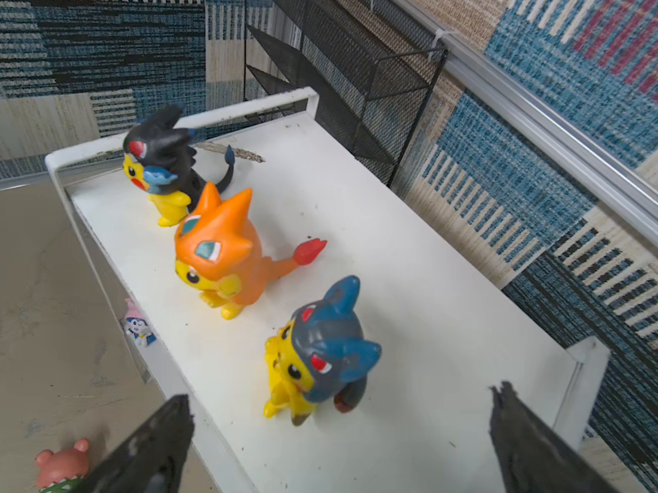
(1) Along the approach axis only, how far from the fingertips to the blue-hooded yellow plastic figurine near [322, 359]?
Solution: 0.032 metres
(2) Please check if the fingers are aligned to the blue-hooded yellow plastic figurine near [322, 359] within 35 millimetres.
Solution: yes
